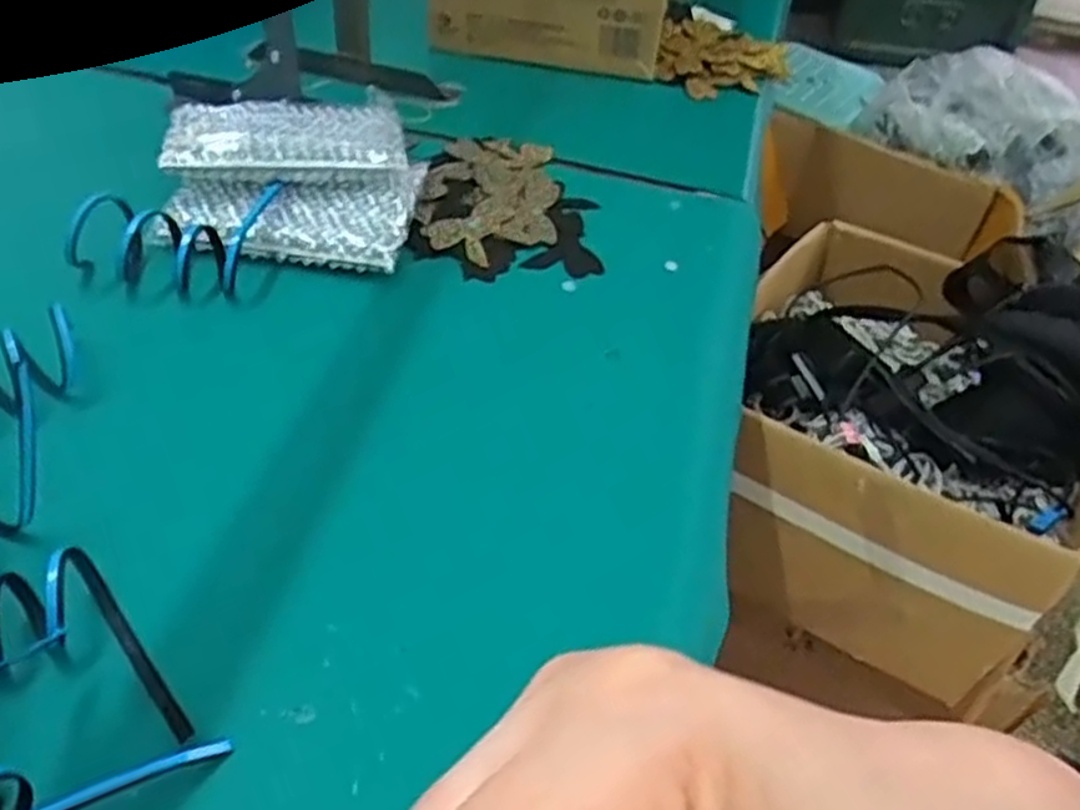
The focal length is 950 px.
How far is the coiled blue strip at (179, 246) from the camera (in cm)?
80.4
